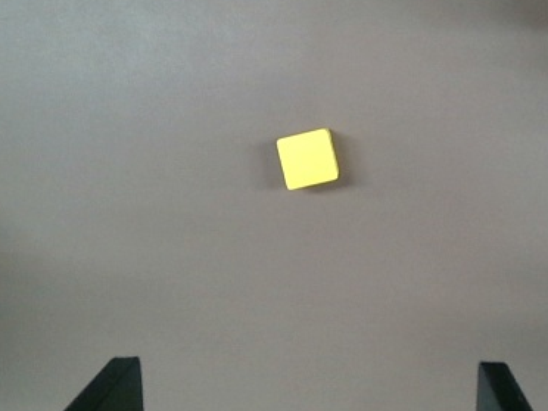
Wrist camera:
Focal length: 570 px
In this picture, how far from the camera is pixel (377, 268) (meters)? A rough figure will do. 0.59
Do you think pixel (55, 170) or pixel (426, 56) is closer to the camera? pixel (426, 56)
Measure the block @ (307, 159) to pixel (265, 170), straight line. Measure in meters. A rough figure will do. 0.07
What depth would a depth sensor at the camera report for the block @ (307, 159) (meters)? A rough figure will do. 0.54
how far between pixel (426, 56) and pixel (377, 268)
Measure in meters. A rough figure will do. 0.22
